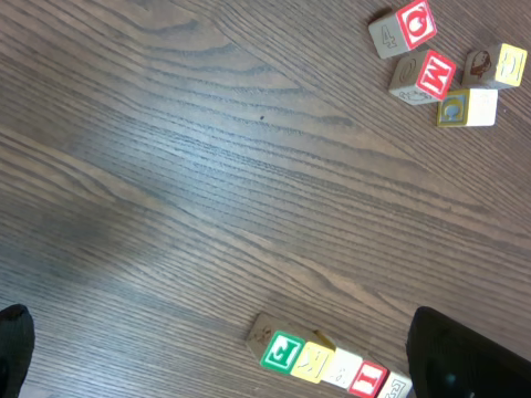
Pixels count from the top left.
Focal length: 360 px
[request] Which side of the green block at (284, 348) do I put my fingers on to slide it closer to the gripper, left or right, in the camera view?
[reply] Right.
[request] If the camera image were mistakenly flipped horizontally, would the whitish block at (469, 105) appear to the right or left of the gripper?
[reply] Left.
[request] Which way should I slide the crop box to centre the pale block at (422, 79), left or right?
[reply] Right.
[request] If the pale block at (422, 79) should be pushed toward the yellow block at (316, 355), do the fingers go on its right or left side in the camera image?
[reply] Right.
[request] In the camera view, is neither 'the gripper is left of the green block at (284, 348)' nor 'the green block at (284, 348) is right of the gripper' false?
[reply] Yes.
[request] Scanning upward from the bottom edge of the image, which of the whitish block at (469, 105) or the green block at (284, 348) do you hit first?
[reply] The green block.
